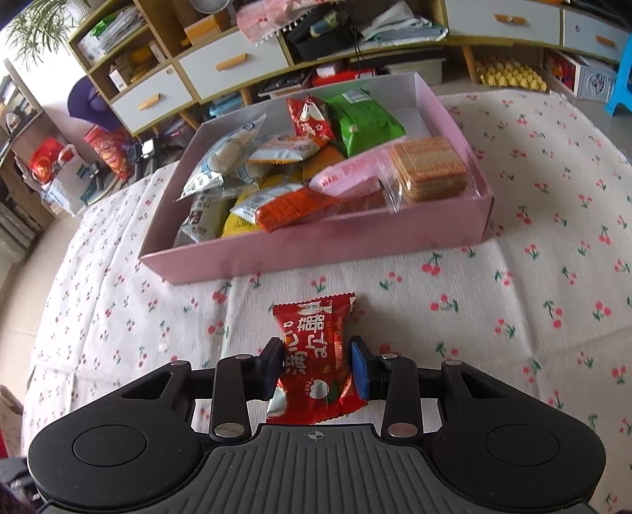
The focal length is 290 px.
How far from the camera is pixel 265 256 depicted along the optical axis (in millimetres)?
191

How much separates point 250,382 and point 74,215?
195.9cm

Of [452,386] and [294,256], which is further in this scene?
[294,256]

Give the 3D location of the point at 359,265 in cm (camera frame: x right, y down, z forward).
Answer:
(2.8, -0.4, 19.3)

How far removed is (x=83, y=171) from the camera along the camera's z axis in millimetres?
1237

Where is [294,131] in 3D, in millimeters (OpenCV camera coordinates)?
(-25, -154, 298)

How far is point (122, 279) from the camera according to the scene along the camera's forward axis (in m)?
0.267

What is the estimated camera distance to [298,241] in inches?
7.01

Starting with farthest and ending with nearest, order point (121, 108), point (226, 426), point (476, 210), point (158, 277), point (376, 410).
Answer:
1. point (121, 108)
2. point (158, 277)
3. point (476, 210)
4. point (376, 410)
5. point (226, 426)

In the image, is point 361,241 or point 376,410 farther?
point 361,241

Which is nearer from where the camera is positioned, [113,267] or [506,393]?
[506,393]

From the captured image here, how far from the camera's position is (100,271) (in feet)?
0.958

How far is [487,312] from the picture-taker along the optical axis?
0.494ft

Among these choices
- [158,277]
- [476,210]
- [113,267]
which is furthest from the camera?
[113,267]

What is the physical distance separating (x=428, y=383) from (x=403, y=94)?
290mm

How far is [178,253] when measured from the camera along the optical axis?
18.9 centimetres

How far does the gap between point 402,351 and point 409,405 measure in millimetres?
94

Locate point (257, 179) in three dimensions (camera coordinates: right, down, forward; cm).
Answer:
(-4.6, -7.1, 21.4)

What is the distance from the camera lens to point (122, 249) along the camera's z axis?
0.296 metres

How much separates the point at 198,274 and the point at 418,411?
0.192 meters

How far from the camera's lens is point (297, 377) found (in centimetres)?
12.0

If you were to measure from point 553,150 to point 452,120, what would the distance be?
4.70 inches

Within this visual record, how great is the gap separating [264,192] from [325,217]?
5.8cm
